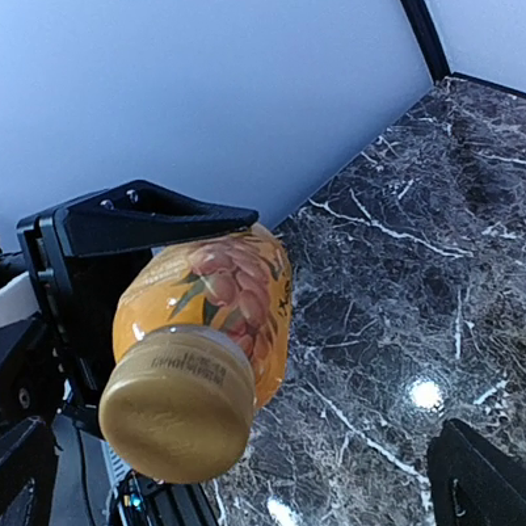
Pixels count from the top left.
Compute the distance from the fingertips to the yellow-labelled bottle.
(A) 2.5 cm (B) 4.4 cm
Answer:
B
